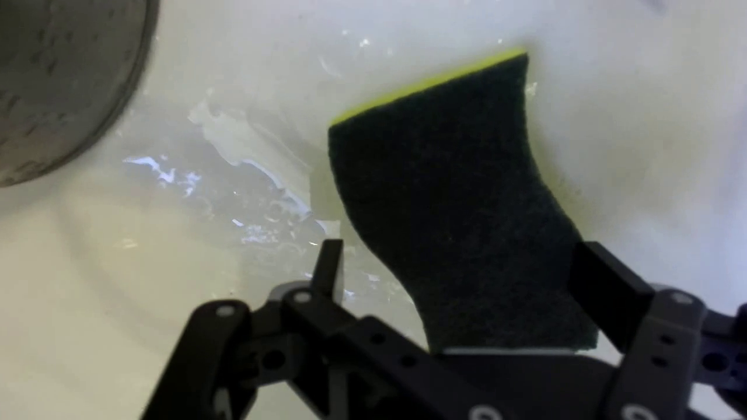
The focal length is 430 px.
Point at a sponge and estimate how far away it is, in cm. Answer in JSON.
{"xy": [457, 216], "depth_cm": 15.1}
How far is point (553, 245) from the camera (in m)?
0.15
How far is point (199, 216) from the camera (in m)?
0.18
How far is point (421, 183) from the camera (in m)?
0.15
